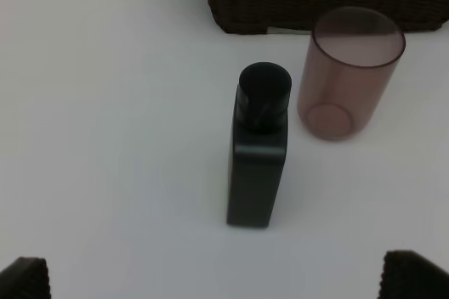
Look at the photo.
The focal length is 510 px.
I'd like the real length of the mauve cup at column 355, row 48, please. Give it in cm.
10.7 cm

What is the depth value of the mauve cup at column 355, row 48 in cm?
40.2 cm

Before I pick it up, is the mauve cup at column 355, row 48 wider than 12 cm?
no

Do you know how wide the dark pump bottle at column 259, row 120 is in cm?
3.4 cm

